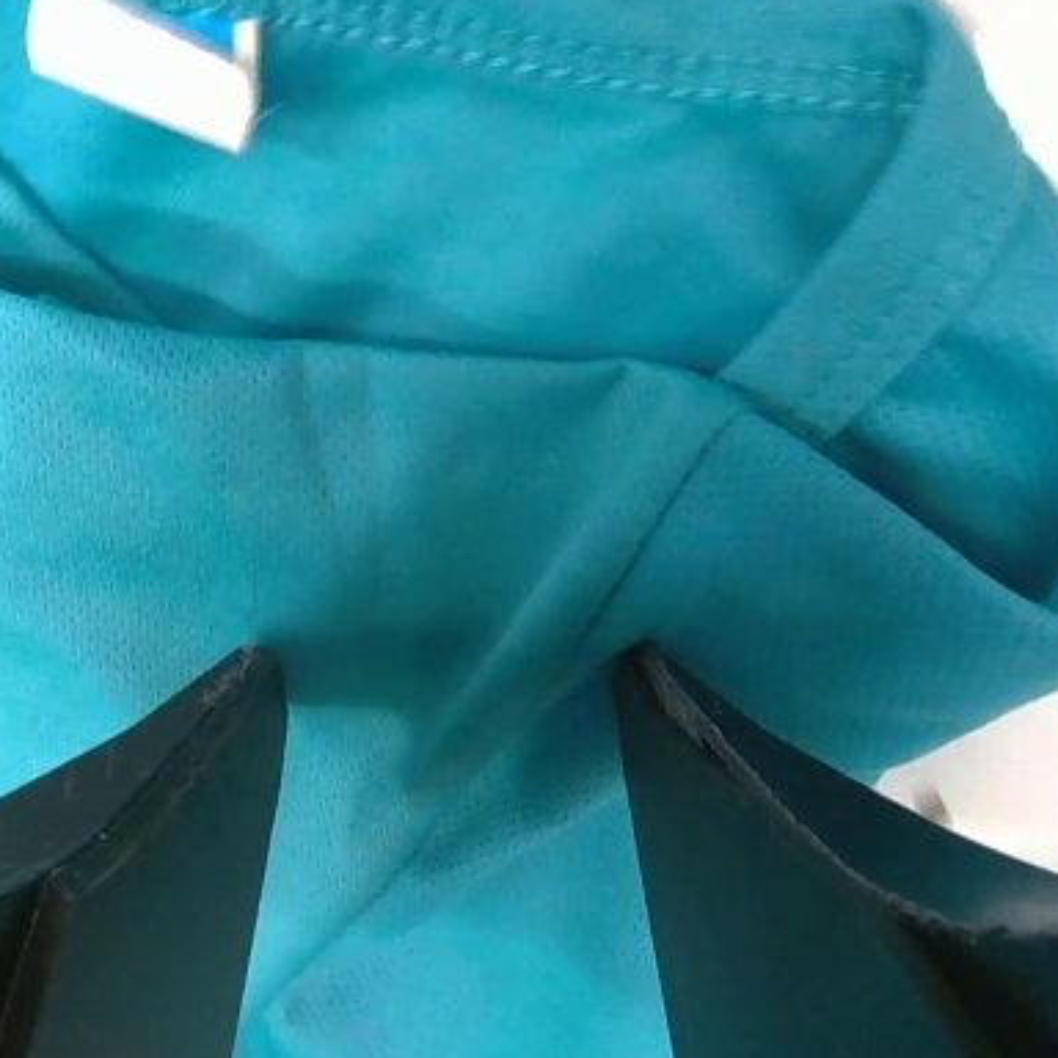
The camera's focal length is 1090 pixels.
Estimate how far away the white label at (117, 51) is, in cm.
11.9
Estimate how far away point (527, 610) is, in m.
0.14
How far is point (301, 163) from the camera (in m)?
0.12
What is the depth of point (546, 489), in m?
0.13
